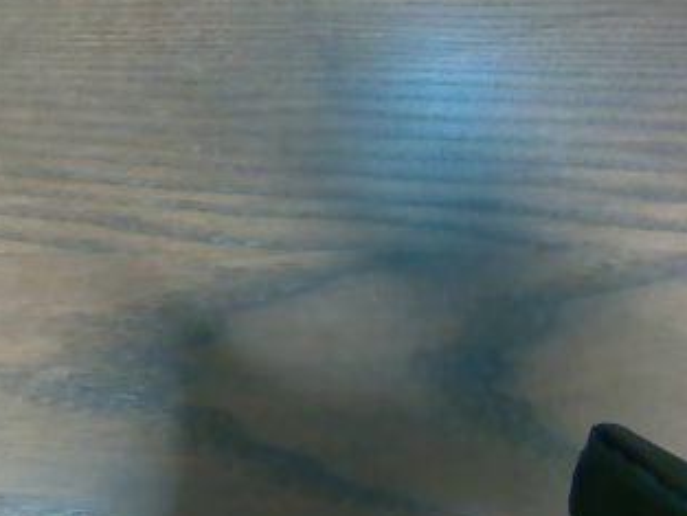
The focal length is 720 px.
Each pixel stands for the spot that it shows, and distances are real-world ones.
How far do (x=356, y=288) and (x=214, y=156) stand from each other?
0.061 metres

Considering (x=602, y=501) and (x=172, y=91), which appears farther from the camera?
(x=172, y=91)

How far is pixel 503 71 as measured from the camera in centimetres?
23.6

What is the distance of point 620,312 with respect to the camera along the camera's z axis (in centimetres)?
21.0

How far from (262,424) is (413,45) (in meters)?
0.132

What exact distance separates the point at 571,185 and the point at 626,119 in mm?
30

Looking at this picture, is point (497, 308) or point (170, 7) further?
point (170, 7)

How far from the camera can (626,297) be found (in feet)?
0.693

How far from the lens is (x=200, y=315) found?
20.4 cm

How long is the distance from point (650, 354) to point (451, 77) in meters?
0.100

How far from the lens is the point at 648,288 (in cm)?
21.2

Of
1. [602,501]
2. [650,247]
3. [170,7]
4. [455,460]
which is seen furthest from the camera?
[170,7]

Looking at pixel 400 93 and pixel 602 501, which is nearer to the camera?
pixel 602 501

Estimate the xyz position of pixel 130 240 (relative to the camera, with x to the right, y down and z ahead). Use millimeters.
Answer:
(-65, -5, 211)

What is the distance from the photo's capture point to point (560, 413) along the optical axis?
0.200m

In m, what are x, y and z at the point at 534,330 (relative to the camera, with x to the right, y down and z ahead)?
(0.051, 0.019, 0.207)

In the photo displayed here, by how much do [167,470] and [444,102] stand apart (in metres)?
0.139

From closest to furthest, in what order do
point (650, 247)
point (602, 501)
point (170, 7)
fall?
1. point (602, 501)
2. point (650, 247)
3. point (170, 7)

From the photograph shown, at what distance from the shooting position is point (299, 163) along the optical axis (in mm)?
222

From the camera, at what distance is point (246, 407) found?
0.644 feet

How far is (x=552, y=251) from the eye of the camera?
0.705ft

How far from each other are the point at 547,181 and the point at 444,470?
0.090 metres

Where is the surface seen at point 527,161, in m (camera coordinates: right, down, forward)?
(0.055, -0.030, 0.225)
